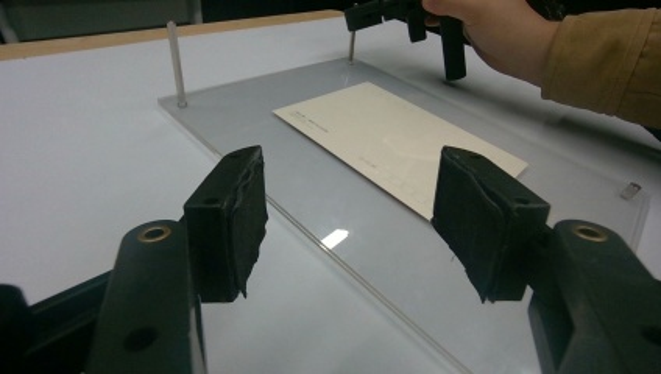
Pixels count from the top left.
Operator: How much farther off is the paper near (398,141) than point (19,203)?
Robot: Roughly 10.8 cm.
Operator: How far is the plate near (258,117) to point (314,131)?
Robot: Roughly 5.1 cm.
Operator: how far away is the plate near (258,117) from the camera in this shot
Robot: Roughly 29.0 cm.
Operator: Figure out whether point (435,164) or point (423,69) is nearer the camera.
Robot: Point (435,164).
Operator: between point (644,119) and point (42,35) which is further from camera
Robot: Point (42,35).
Operator: If I drew a straight line from point (629,178) to point (42,35), how long would it be?
Robot: Roughly 189.3 cm.
Operator: Report the depth value at point (314,131).
Robot: Roughly 28.3 cm.
